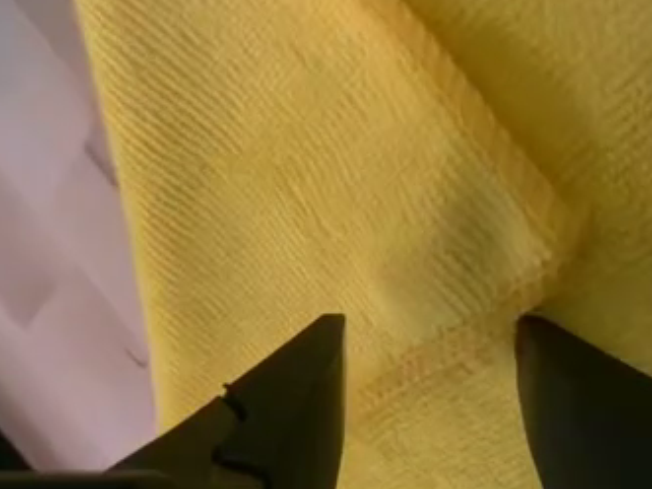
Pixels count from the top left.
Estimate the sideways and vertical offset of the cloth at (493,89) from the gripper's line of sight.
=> Right 0.8 centimeters / up 4.3 centimeters.
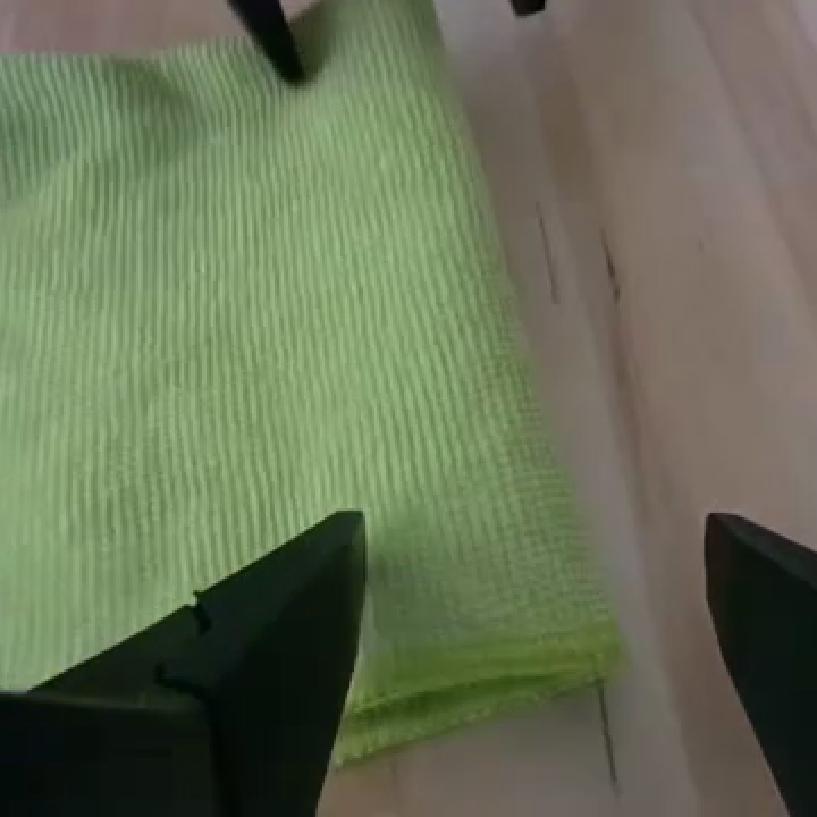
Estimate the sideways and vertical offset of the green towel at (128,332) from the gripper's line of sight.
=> Left 7.1 centimeters / up 2.5 centimeters.
